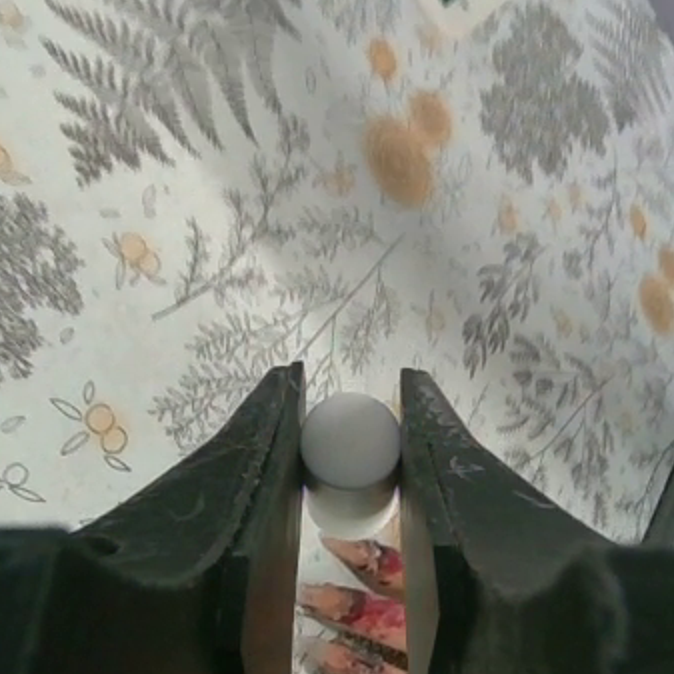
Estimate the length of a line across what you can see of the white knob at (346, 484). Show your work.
Physical span ≈ 2.3 cm
Endpoints: (341, 536), (356, 394)
Span in the image = √((356 - 341)² + (536 - 394)²) = 143 px
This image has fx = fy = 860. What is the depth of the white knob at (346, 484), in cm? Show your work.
Distance from the camera = focal length · physical span / span in the image = 860 · 2.3 / 143 = 13.8 cm
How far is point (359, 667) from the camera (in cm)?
29.4
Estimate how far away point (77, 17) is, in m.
0.31
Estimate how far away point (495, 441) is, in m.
0.40
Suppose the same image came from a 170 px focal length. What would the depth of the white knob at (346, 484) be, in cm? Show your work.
Distance from the camera = focal length · physical span / span in the image = 170 · 2.3 / 143 = 2.7 cm
